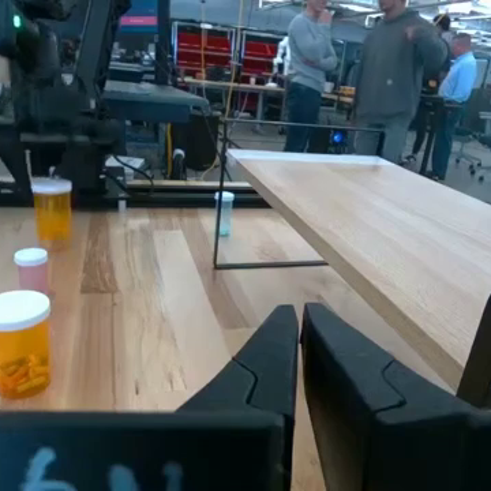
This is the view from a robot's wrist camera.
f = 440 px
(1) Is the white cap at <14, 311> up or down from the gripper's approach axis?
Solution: Down
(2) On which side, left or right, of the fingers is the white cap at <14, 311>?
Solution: Left
